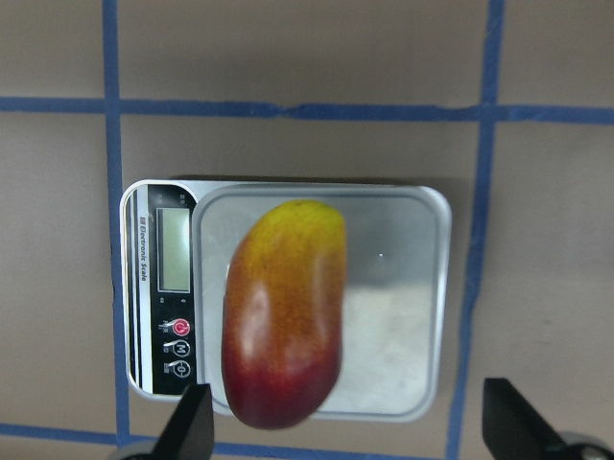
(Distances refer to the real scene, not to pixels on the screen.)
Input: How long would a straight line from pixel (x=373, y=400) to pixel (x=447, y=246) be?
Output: Estimated: 0.104 meters.
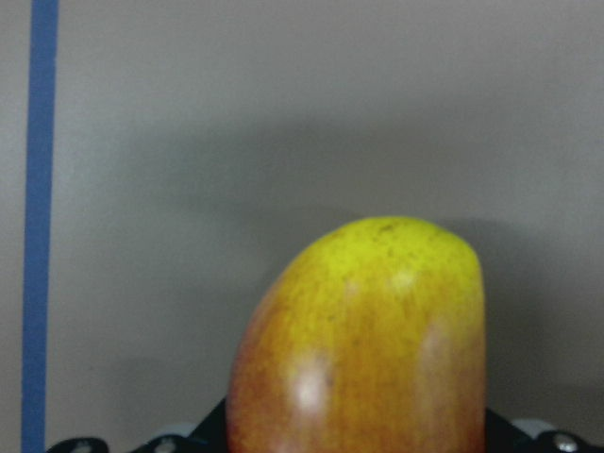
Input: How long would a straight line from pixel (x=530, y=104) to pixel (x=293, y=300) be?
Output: Estimated: 0.091 meters.
